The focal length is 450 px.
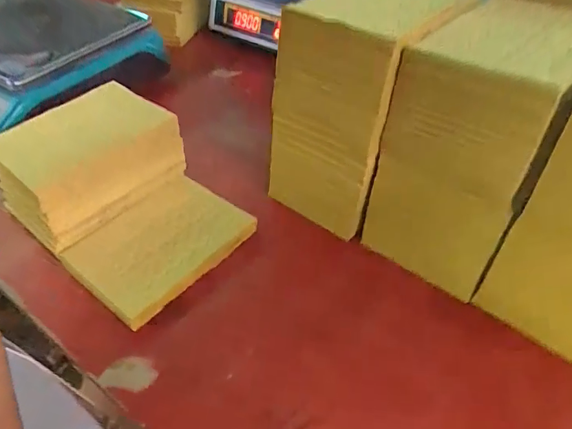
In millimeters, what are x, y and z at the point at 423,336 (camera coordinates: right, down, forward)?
(114, 102, 382)

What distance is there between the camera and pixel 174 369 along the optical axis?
0.377 m

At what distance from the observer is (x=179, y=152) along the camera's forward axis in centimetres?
50.2

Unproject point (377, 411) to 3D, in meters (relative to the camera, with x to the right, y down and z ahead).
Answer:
(0.067, 0.146, 0.337)

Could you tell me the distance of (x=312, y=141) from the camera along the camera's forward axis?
0.460 meters

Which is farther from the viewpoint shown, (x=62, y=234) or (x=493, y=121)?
(x=62, y=234)

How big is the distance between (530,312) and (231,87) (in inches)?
19.89

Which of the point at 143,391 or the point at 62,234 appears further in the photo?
the point at 62,234

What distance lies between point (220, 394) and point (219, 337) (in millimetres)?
57

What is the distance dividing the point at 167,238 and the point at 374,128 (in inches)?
9.02

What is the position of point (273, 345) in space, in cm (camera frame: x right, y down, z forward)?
(-1.1, 11.3, 39.1)

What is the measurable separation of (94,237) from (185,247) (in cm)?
9.3

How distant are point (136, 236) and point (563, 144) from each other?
378mm

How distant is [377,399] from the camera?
0.343 meters

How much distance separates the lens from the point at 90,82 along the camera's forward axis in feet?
1.764

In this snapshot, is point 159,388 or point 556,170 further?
point 159,388

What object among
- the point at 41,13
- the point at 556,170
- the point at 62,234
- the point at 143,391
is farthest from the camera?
the point at 41,13

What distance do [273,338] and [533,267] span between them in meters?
0.223

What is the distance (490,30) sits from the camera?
431 mm

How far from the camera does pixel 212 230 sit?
0.465 m

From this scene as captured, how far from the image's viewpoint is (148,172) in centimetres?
49.4

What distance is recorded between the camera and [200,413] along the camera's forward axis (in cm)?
34.4

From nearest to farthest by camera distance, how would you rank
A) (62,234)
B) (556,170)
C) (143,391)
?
(556,170) < (143,391) < (62,234)
